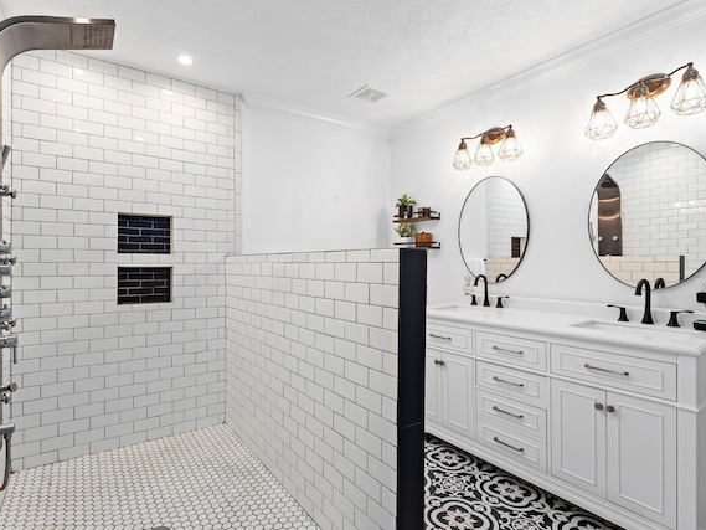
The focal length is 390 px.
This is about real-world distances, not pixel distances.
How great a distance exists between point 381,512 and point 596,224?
2.20 m

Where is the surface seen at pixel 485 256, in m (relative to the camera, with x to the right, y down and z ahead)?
(1.10, -0.07, 3.32)

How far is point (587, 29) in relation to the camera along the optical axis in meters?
2.44

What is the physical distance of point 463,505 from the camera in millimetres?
2152

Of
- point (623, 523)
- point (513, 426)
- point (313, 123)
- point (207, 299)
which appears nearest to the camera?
point (623, 523)

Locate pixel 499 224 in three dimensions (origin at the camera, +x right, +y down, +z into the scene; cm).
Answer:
(117, -33, 320)

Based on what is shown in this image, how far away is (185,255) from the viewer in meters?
3.04

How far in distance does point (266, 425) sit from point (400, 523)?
1300 millimetres

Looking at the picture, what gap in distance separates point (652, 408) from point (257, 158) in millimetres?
3173

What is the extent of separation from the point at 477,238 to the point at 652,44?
164 centimetres

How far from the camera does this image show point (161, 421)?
295 cm

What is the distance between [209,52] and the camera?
8.77 ft

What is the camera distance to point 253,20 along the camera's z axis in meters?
2.33

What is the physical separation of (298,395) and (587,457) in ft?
4.97

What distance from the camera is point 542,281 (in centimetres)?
291

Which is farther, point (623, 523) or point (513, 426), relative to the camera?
point (513, 426)

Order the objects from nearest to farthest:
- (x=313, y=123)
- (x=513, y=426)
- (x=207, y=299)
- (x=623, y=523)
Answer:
(x=623, y=523) → (x=513, y=426) → (x=207, y=299) → (x=313, y=123)

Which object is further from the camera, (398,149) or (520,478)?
(398,149)

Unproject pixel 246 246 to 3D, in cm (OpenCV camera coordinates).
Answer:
(-93, -16, 339)

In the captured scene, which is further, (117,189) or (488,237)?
(488,237)

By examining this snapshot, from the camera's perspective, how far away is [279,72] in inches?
118

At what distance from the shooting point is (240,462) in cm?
257

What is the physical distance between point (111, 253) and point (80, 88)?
1141mm
